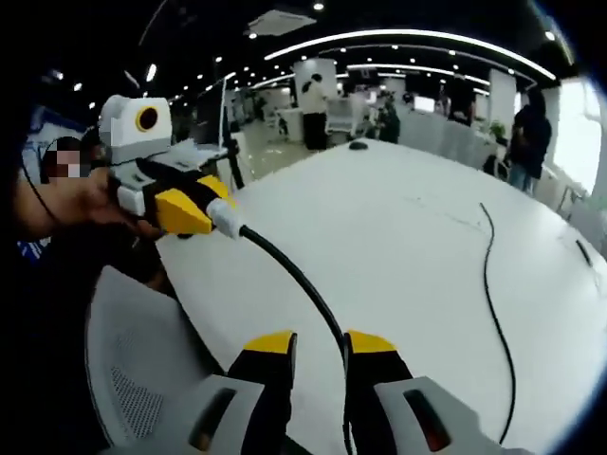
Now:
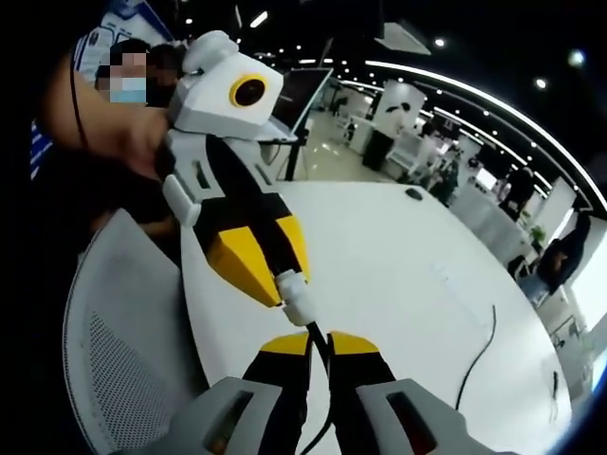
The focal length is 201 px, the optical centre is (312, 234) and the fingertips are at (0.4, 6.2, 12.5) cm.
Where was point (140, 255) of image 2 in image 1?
[137, 299]
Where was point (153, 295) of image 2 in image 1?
[160, 328]
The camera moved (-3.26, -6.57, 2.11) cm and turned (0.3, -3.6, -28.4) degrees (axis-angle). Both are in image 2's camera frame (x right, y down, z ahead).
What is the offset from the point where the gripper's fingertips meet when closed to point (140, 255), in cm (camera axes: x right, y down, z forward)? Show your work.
Same point in image 1: (137, 299)
Lens distortion: too large to triangulate
Estimated depth ≈ 21.1 cm
Right of the camera ≈ -24.8 cm
Down from the camera ≈ 3.0 cm
Offset = (right, down, depth) - fingertips = (-24.8, 3.0, 21.1) - (0.4, 6.2, 12.5) = (-25.2, -3.2, 8.6) cm
Between the fingers? no
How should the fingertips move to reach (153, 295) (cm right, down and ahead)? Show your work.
Same point in image 1: (160, 328)
Lens distortion: too large to triangulate
Estimated depth ≈ 21.5 cm
Right of the camera ≈ -23.2 cm
Down from the camera ≈ 8.8 cm
Offset = (right, down, depth) - fingertips = (-23.2, 8.8, 21.5) - (0.4, 6.2, 12.5) = (-23.6, 2.6, 9.0) cm
Between the fingers? no
